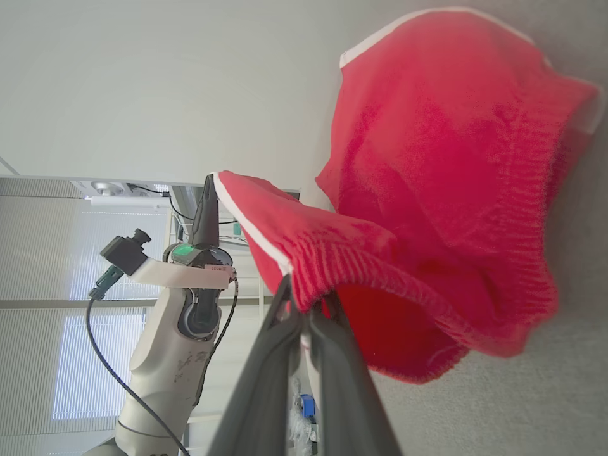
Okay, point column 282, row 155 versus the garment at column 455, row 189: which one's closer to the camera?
The garment at column 455, row 189 is closest.
